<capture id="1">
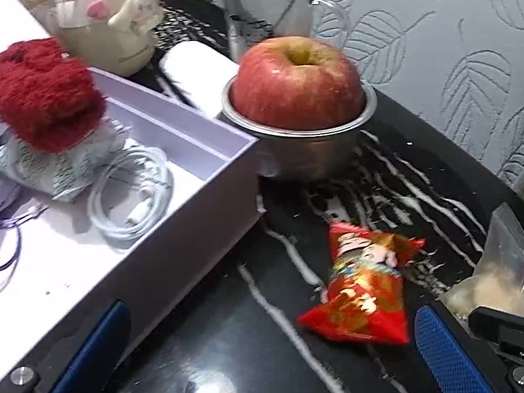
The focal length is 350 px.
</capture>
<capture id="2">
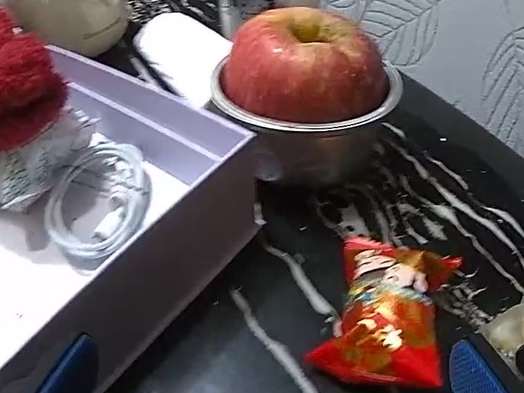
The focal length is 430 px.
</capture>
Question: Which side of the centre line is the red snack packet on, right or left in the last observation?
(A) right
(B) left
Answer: A

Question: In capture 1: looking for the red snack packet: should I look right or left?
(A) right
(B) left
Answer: A

